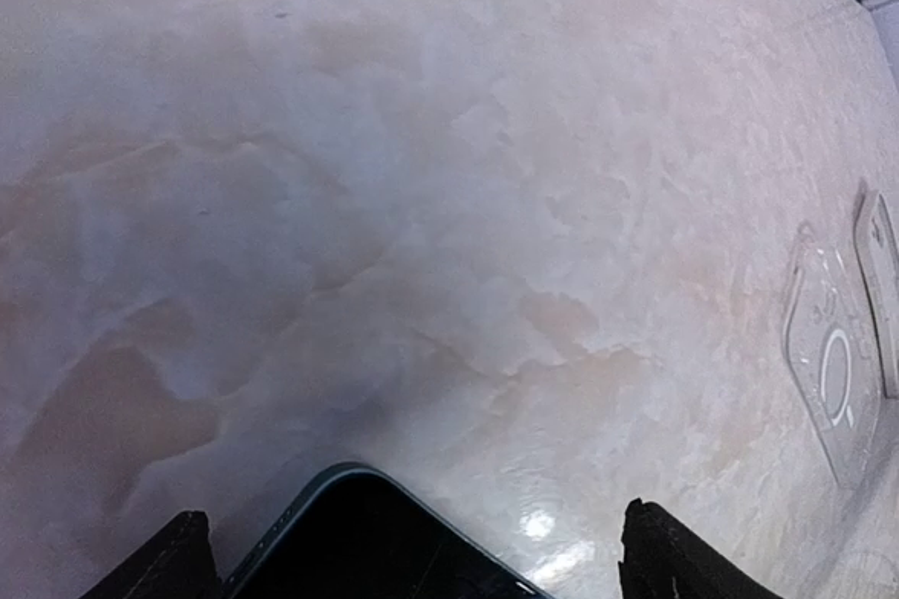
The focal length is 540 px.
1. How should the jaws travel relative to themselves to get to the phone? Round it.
0.01 metres to the left, 0.02 metres down and 0.01 metres forward
